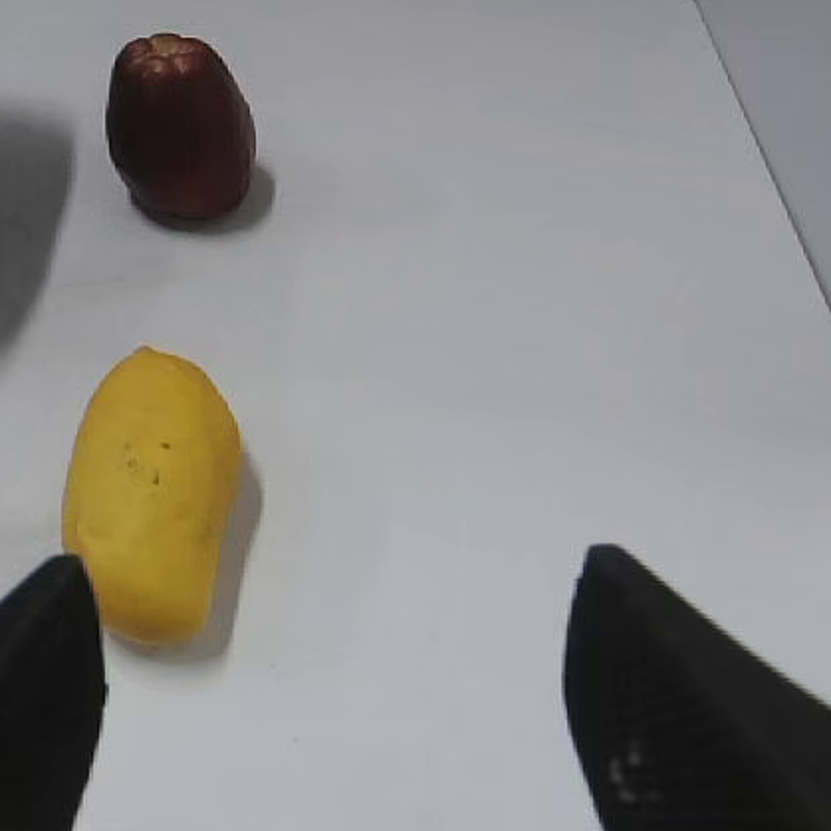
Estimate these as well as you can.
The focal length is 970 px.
How long is the mango physically (millimetres)? Number only.
109
30 mm of clearance, enough for the dark red fruit? Return a boolean.
False
Which one is deeper in the image, the dark red fruit or the mango?
dark red fruit
Does the mango measure wider than 100 mm across? Return a boolean.
False
If I'm looking through this camera, how far away is the white worktop (millimetres)? Number only.
456
